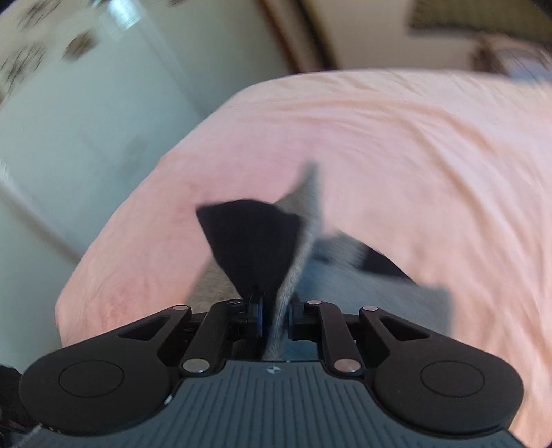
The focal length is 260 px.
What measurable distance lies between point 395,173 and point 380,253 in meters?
0.117

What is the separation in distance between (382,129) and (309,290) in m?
0.281

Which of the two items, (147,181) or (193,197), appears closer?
(193,197)

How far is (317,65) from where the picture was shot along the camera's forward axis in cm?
108.9

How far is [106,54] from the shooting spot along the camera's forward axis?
1.959 ft

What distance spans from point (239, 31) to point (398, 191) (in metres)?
1.269

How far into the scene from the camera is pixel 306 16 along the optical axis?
87.4cm

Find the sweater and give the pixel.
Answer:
(293, 276)

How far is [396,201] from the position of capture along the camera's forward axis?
10.67 inches

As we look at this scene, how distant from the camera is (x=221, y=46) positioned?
0.969 metres

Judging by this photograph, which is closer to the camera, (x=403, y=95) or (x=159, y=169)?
(x=403, y=95)

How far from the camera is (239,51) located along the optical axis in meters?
1.055

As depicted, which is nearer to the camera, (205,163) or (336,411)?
(336,411)

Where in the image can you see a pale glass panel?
(86,103)

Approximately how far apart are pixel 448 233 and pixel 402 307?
9.7cm

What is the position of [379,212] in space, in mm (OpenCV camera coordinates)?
(117, -22, 273)

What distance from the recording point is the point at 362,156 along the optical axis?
33.8 centimetres

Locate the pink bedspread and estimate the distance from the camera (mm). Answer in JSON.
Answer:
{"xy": [397, 155], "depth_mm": 312}

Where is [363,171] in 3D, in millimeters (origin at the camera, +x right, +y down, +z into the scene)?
(117, -81, 321)

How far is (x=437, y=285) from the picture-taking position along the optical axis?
0.648 ft
